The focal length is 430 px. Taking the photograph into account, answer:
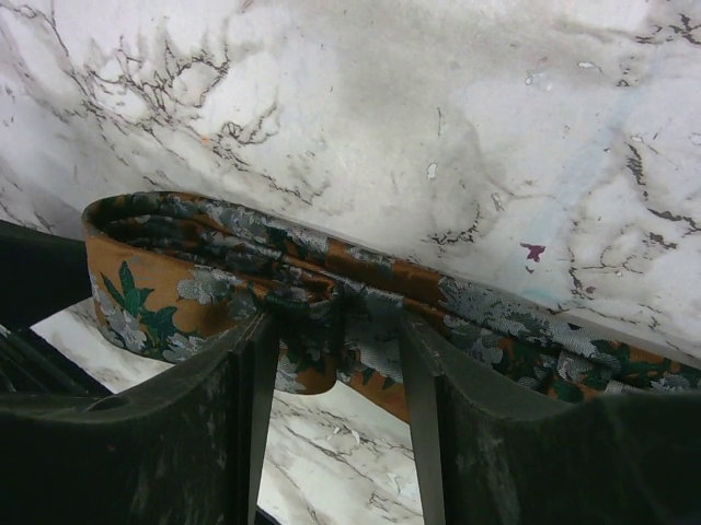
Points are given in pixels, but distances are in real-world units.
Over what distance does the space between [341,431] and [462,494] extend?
0.13 meters

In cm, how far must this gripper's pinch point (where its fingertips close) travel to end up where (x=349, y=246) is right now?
2.6

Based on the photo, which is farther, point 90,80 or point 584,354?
point 90,80

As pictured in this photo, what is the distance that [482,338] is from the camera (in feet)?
0.43

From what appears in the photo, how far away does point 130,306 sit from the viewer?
14.9cm

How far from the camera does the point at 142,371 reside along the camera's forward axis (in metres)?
0.25

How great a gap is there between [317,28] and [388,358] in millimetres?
111

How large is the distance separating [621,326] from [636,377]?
1.5 cm

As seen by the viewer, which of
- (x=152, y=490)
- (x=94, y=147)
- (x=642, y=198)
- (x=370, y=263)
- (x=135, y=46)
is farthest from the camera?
(x=94, y=147)

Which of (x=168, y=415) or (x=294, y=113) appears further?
(x=294, y=113)

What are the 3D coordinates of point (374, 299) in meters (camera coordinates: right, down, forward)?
(0.007, 0.011, 0.146)

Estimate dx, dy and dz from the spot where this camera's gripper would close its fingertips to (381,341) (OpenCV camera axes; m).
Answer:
(0.016, 0.008, 0.004)

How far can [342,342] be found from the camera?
156mm

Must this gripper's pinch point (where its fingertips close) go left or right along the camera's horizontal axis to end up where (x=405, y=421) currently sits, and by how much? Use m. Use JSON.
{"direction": "right", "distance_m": 0.025}

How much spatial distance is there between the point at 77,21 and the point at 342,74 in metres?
0.12

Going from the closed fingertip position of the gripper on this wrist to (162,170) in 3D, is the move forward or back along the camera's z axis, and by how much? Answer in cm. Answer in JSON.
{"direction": "forward", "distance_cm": 3.4}

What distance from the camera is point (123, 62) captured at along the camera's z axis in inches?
6.76

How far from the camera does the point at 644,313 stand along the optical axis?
11.8 centimetres

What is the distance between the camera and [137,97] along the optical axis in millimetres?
175

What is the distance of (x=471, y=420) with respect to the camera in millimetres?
62

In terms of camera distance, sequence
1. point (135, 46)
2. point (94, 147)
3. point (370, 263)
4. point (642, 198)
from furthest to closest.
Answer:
point (94, 147), point (135, 46), point (370, 263), point (642, 198)

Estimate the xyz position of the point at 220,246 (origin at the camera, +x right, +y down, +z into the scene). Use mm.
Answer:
(-52, -7, 169)

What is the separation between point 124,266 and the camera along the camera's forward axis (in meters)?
0.14

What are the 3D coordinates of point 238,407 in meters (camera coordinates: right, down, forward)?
(-0.026, 0.032, 0.098)

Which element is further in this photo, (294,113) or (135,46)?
(135,46)

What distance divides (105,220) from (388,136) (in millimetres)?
111

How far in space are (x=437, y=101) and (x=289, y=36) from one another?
53 mm
